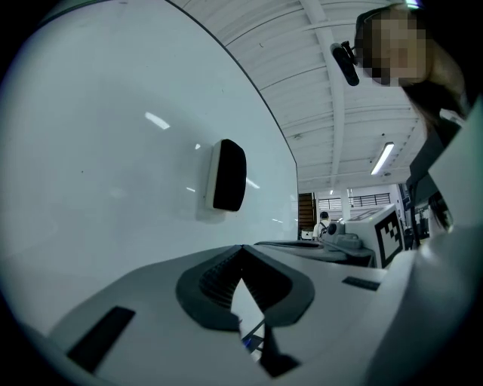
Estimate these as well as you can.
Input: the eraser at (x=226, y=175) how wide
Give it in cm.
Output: Close to 6 centimetres.
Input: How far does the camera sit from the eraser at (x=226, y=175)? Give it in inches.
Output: Roughly 7 inches.
